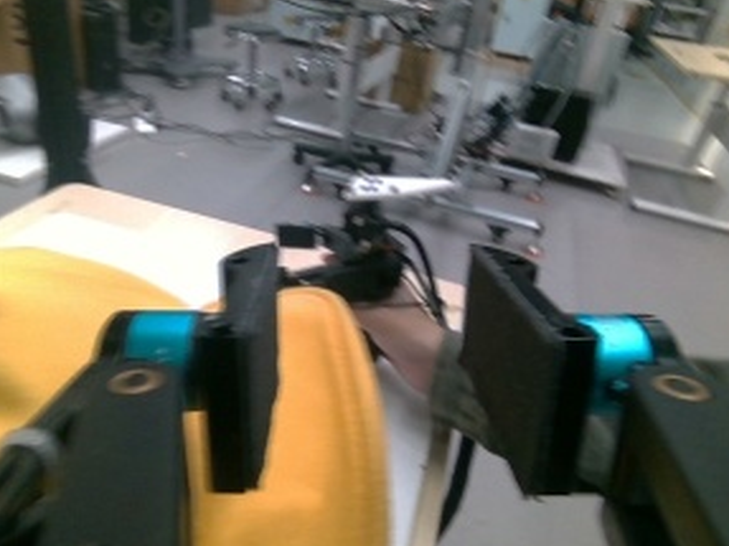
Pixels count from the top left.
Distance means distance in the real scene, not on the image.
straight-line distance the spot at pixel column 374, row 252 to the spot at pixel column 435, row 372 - 0.11 m
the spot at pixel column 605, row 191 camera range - 3.07 m
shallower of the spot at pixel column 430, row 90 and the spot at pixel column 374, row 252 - the spot at pixel column 374, row 252
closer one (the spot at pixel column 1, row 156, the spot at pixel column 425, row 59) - the spot at pixel column 1, row 156
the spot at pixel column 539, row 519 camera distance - 1.28 m
